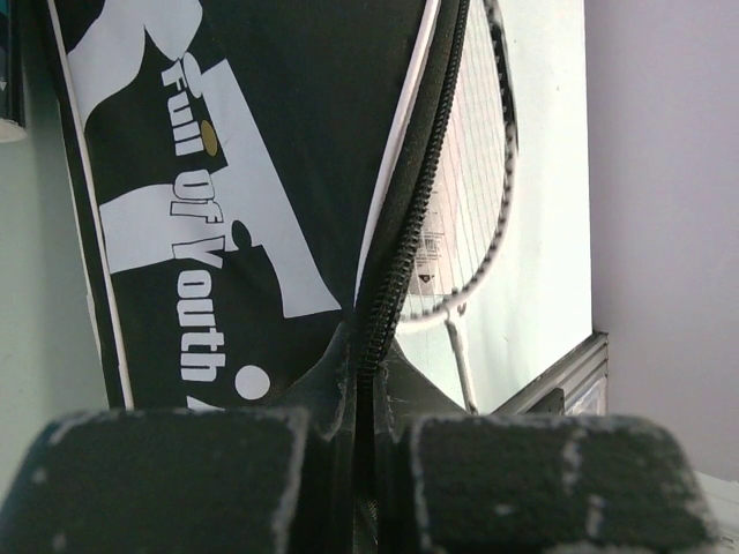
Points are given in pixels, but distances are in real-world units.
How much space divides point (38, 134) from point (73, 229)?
0.045m

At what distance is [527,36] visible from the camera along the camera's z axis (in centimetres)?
54.5

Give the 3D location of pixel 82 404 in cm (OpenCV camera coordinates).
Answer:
(-14.5, 6.4, 22.7)

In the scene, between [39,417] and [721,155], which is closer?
[39,417]

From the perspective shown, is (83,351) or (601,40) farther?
(601,40)

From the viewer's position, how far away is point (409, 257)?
0.111 m

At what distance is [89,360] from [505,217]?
16.95 inches

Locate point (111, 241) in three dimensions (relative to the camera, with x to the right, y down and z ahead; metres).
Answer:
(-0.115, -0.016, 0.199)

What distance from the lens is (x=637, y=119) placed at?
2.230 ft

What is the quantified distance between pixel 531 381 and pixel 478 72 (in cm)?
39.4

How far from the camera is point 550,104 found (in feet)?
1.949

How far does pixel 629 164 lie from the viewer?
2.292 ft

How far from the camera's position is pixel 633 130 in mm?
687

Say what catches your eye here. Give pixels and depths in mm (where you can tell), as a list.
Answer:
- black cover (232, 173)
- racket (473, 208): 465 mm

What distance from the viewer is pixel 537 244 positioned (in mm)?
585

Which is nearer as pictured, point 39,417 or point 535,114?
point 39,417

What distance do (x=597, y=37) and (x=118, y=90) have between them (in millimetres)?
743

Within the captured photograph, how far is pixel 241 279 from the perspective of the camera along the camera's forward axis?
6.69 inches
